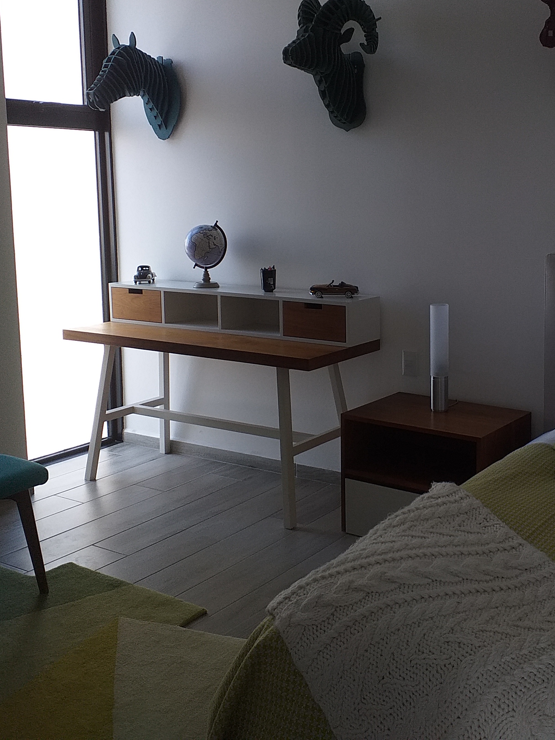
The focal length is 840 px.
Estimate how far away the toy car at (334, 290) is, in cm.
380.4
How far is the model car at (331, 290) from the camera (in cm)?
380.4
